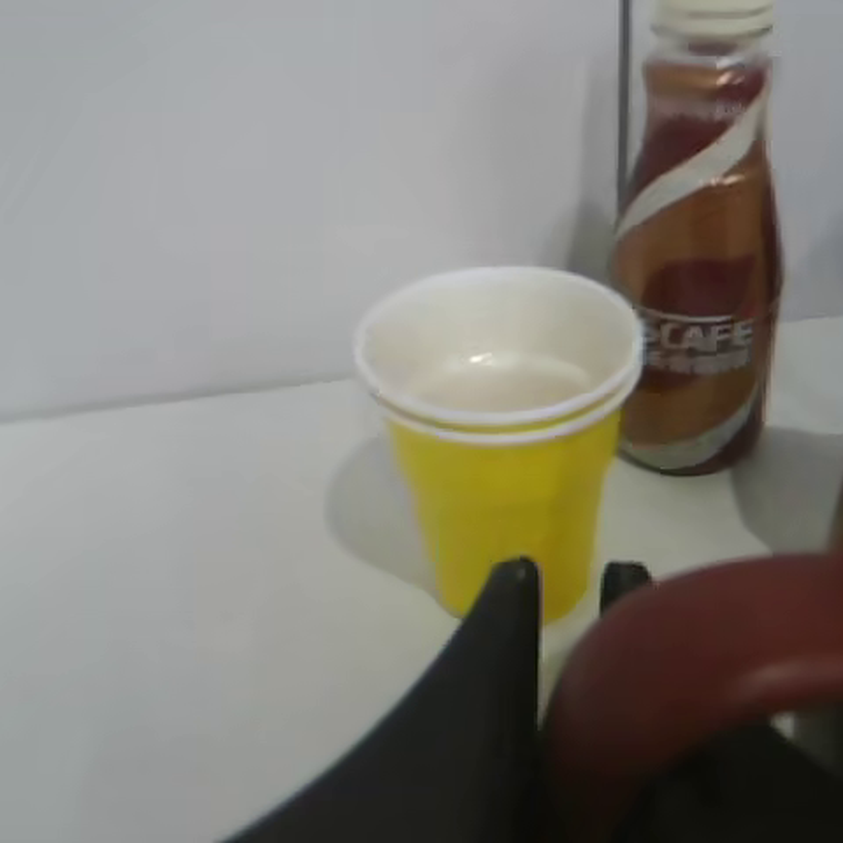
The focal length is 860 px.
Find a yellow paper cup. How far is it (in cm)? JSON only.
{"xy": [499, 441], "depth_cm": 19.6}
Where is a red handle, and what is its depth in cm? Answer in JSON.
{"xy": [759, 641], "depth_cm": 6.9}
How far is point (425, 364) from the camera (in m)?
0.241
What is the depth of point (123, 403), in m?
0.343
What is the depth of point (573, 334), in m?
0.248
